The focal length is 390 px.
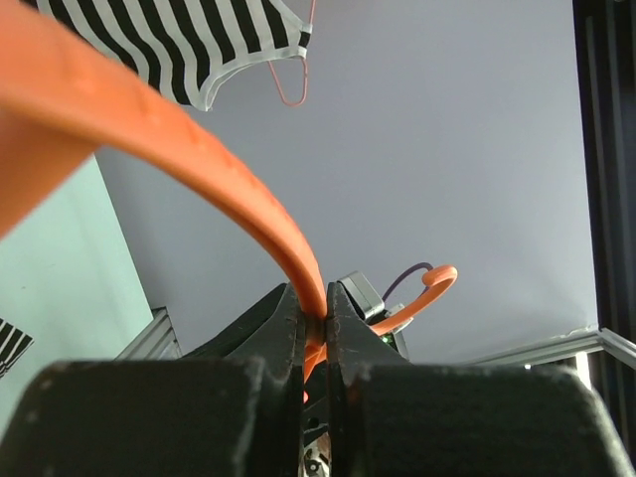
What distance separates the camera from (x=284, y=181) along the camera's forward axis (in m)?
0.770

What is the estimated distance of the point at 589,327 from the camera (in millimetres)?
886

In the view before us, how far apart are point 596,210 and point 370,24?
60.3 centimetres

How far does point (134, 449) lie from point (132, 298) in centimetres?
76.9

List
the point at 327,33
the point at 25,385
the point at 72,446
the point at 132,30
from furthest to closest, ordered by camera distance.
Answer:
the point at 327,33 > the point at 132,30 > the point at 25,385 > the point at 72,446

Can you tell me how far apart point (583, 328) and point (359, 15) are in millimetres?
834

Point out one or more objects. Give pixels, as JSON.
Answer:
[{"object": "orange bar", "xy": [199, 139]}]

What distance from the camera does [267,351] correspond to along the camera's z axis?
0.081 meters

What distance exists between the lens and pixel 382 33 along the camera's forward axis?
70.9cm

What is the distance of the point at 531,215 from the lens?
0.808m

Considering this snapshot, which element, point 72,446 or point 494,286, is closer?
point 72,446

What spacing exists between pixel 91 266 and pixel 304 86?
482 mm

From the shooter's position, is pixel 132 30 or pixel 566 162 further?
pixel 566 162

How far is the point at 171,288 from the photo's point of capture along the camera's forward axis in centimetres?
81.6

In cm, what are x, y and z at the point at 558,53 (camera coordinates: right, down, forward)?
(45.0, -35.7, 72.8)

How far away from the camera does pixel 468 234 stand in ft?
2.660

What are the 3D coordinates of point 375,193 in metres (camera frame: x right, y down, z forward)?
(0.108, -0.097, 0.782)

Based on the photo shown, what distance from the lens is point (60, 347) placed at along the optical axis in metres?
0.507
